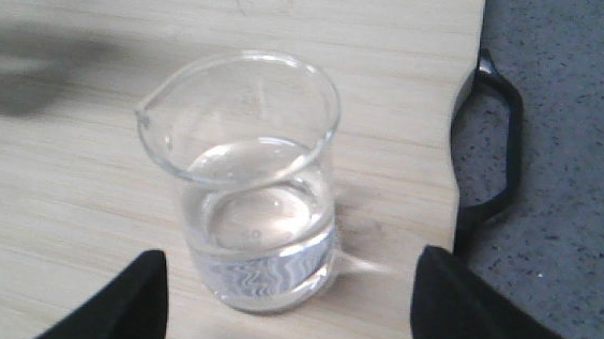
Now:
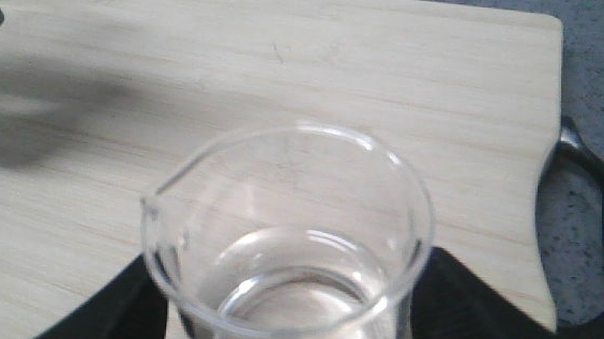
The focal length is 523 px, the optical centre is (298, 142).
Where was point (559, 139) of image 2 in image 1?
[477, 68]
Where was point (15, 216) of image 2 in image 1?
[27, 153]
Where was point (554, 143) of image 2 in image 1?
[471, 71]
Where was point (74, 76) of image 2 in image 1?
[60, 37]
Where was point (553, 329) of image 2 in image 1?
[454, 206]
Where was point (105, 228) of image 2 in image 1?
[103, 158]
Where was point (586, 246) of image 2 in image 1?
[495, 151]
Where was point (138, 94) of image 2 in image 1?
[120, 50]
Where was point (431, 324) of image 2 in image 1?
on the gripper
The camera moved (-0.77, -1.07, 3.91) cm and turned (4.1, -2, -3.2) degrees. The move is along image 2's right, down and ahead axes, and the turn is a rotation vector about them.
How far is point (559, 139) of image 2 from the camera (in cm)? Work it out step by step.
Same point in image 1: (477, 68)
Lens distortion: small
Without the rotation = (477, 68) rotated by (-4.1, 2, 3.2) degrees = (499, 116)
Parallax in x = 499 - 559 = -60 px
Pixels from centre = 499 - 298 = 201 px
Depth = (focal length * move right - pixels from centre * move ahead) / parallax = (523 * (-0.77) - 201 * 3.91) / (-60) = (-402.71 - 785.91) / (-60) = -1188.62 / (-60) = 19.8 cm
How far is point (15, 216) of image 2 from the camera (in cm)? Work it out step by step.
Same point in image 1: (27, 153)
Lens distortion: small
Without the rotation = (27, 153) rotated by (-4.1, 2, 3.2) degrees = (48, 176)
Parallax in y = 176 - 216 = -40 px
Pixels from centre = 176 - 142 = 34 px
Depth = (focal length * move down - pixels from centre * move ahead) / parallax = (523 * (-1.07) - 34 * 3.91) / (-40) = (-559.61 - 132.94) / (-40) = -692.55 / (-40) = 17.3 cm
